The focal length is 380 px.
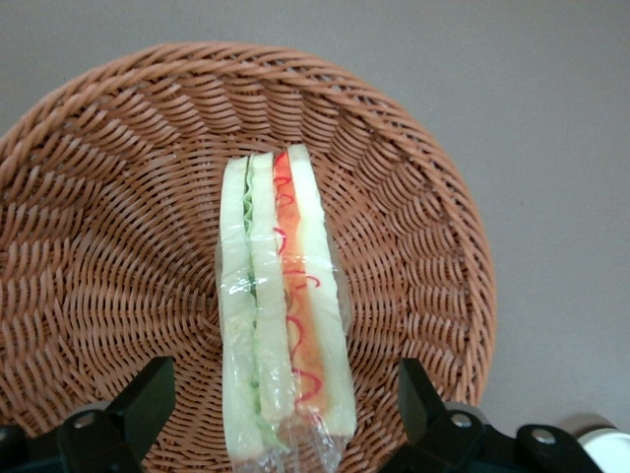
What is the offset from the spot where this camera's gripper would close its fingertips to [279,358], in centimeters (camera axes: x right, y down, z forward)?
(-0.2, -0.9, -2.3)

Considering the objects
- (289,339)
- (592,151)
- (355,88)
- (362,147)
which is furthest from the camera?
(592,151)

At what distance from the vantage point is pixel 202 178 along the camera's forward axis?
0.774ft

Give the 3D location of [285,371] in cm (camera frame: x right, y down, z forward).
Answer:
(-1.2, 4.7, 13.9)

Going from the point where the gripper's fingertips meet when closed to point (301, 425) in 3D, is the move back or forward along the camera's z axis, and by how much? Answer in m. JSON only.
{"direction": "back", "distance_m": 0.030}

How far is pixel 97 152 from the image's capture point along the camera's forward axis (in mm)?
210

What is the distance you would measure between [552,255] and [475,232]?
110mm

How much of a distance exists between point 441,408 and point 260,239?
9.9 centimetres

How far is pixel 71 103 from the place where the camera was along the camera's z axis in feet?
0.60

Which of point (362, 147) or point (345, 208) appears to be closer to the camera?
point (362, 147)

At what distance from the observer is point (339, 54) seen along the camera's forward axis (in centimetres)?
24.4

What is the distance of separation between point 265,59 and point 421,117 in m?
0.12

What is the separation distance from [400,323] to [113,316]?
18.5cm

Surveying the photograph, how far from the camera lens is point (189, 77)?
193 mm

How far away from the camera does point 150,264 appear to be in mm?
239

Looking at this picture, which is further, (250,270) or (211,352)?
(211,352)

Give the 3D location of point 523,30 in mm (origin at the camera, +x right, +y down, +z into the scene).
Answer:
(136, -140, 252)

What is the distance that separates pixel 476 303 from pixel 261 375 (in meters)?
0.13

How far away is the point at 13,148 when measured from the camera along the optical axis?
185 mm

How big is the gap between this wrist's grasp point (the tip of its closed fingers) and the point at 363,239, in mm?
105

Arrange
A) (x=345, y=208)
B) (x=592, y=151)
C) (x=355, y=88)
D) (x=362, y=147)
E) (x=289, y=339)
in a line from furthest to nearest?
(x=592, y=151)
(x=345, y=208)
(x=362, y=147)
(x=355, y=88)
(x=289, y=339)

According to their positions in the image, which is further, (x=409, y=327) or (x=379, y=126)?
(x=409, y=327)

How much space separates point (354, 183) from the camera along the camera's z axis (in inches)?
9.53

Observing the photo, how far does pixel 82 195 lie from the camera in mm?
223

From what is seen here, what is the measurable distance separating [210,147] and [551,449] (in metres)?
0.22

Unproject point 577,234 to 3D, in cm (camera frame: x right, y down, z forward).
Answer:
(18.6, -0.5, 27.2)

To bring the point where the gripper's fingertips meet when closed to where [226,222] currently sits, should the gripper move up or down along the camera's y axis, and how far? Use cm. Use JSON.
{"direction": "up", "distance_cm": 6.1}
